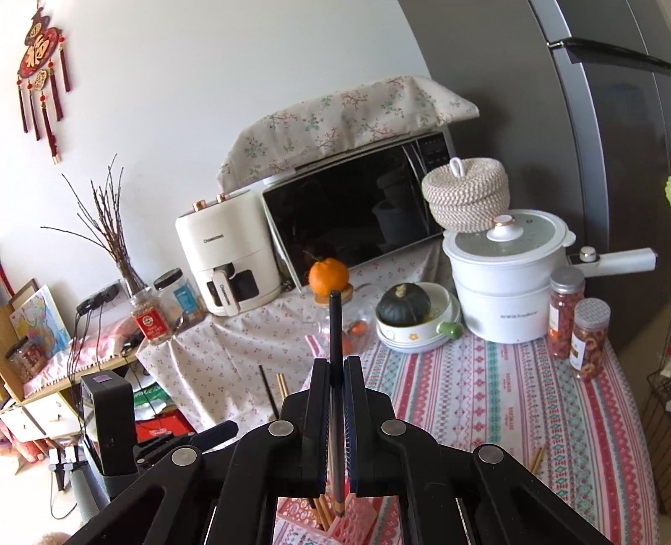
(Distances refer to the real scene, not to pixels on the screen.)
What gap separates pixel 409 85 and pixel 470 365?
1.981 ft

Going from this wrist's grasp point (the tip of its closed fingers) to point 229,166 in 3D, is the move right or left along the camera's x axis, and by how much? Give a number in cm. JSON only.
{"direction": "left", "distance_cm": 21.8}

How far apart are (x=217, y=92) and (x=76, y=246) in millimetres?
790

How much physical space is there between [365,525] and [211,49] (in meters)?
1.259

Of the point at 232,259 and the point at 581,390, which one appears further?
the point at 232,259

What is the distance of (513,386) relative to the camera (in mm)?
418

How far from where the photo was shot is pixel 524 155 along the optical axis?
63.1cm

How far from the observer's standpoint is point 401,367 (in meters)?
0.563

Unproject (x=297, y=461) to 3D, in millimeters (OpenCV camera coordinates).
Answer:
(-10, 44, 67)

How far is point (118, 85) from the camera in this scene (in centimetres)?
72.8

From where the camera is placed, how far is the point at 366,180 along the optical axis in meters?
0.679

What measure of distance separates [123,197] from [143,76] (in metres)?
0.443

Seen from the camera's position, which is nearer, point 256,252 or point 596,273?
point 596,273

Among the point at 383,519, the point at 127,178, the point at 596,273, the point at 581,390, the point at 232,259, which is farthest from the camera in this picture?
the point at 127,178

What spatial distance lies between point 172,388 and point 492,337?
867mm

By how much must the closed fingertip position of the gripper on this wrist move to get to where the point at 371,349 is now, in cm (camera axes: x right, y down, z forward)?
(7.1, 10.5, 51.1)

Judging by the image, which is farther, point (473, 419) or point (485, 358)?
point (485, 358)

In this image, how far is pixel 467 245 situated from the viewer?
51.0cm

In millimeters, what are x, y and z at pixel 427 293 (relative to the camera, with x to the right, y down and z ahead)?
(185, 24, 619)

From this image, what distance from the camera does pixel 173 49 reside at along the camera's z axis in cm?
72.8

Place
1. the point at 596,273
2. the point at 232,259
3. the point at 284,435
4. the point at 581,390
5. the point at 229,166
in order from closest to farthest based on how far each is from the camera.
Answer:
the point at 284,435, the point at 581,390, the point at 596,273, the point at 229,166, the point at 232,259

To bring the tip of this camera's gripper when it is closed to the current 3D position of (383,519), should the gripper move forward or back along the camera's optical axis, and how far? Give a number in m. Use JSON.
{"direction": "forward", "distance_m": 0.180}

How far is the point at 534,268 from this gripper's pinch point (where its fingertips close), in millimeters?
408

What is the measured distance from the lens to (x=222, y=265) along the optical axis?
0.743 meters

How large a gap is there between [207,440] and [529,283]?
47.8cm

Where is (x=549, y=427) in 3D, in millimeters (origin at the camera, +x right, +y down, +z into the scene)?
(299, 205, 325)

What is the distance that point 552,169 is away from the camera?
553 mm
